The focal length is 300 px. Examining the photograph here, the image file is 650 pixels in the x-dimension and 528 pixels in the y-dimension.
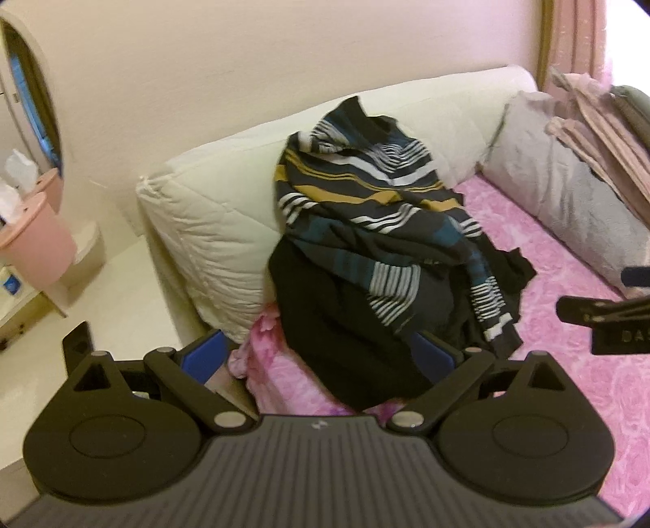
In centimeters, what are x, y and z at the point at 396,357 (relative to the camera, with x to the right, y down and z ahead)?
(10.3, 13.0, 41.5)

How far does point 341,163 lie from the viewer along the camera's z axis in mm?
466

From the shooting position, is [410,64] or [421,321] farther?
[410,64]

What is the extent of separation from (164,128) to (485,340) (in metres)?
0.671

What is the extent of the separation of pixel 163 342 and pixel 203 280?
172 millimetres

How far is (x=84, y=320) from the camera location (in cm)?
41.9

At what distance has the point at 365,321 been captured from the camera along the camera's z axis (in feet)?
1.375

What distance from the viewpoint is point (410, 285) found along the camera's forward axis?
0.403 meters

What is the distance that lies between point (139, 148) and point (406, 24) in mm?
704

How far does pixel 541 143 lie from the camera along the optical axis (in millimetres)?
604

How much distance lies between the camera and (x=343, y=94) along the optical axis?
0.624 metres

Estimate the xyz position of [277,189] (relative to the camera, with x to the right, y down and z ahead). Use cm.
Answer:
(-7.3, -11.8, 45.0)

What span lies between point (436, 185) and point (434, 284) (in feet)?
0.735

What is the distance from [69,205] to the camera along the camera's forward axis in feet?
1.252

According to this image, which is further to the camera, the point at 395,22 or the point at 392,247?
the point at 395,22

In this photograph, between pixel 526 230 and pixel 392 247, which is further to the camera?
pixel 526 230

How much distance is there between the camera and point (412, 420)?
0.060 metres

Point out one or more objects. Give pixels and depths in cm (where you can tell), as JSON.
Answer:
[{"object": "pink bed sheet", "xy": [569, 365]}, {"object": "black garment", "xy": [345, 325], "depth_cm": 41.9}, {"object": "striped sweater", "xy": [365, 211], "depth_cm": 40.7}]
